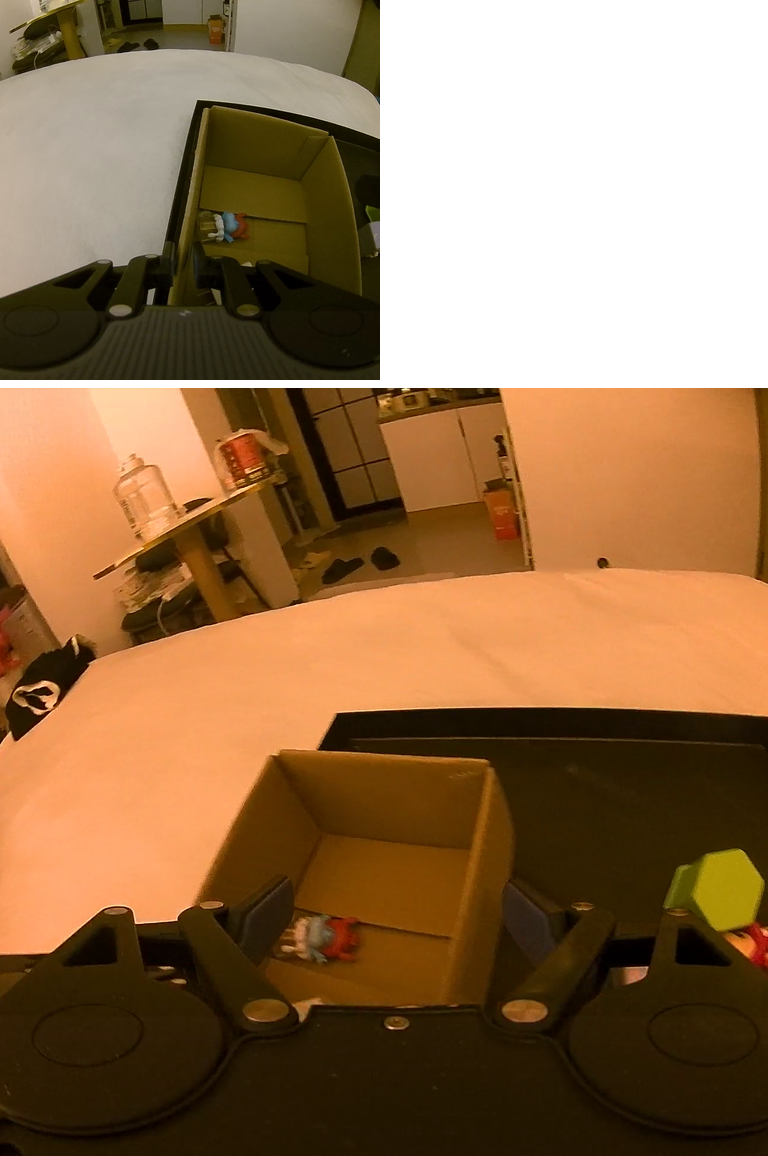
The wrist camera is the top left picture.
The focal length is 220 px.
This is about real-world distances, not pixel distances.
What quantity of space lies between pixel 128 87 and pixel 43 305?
48.7 cm

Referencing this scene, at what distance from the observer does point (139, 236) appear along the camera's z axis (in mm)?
247

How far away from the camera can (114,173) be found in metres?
0.301

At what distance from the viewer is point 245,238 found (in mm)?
234

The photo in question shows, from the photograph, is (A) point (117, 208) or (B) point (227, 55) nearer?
(A) point (117, 208)

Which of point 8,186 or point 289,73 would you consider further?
point 289,73

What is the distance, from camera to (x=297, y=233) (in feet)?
0.776

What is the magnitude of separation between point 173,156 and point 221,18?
2.039 metres

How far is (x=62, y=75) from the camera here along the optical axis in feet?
1.756

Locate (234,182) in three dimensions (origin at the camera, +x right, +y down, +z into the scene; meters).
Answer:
(0.056, -0.010, 0.273)

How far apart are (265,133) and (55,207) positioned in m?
0.292

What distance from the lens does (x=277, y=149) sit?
0.792 ft

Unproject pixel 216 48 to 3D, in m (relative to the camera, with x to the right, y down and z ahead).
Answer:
(0.256, -1.304, 1.697)

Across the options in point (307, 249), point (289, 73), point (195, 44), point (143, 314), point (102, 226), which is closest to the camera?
point (143, 314)

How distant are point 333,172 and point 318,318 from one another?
19.3 cm

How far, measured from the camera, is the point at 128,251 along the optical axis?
0.776 feet

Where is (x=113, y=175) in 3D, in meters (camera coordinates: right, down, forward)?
(-0.109, -0.021, 0.299)

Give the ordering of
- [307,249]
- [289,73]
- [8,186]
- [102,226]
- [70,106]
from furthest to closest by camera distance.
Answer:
1. [289,73]
2. [70,106]
3. [8,186]
4. [102,226]
5. [307,249]

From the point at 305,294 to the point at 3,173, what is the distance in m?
0.482

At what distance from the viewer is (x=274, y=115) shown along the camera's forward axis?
12.96 inches

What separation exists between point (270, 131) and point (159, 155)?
0.541 ft

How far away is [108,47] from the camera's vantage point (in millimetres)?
1786

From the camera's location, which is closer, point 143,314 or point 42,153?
point 143,314
